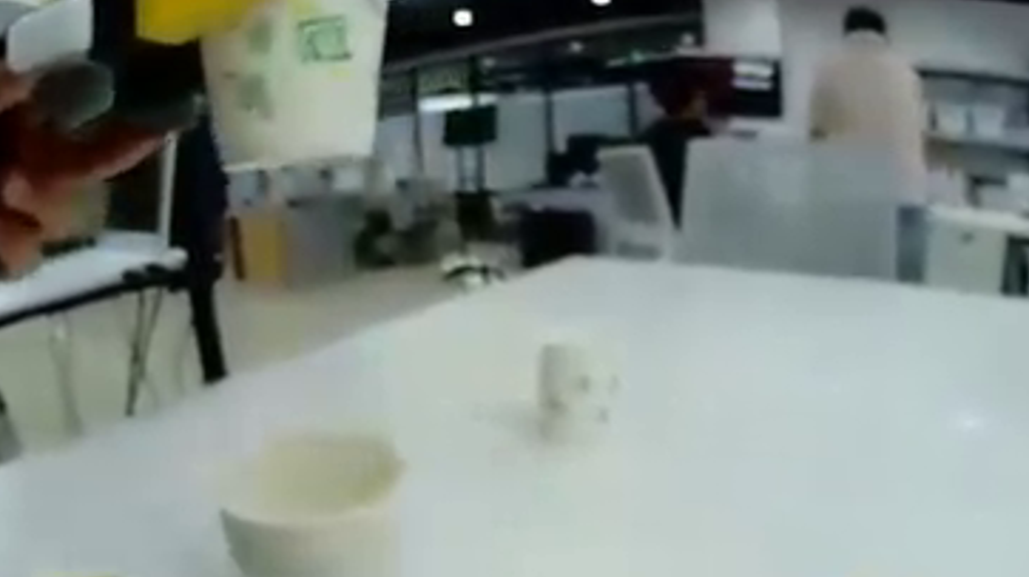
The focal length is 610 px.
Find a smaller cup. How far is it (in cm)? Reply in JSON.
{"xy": [575, 370], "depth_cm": 42.3}
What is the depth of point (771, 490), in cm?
35.8
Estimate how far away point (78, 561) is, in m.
0.312
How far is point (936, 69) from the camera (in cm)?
332.9
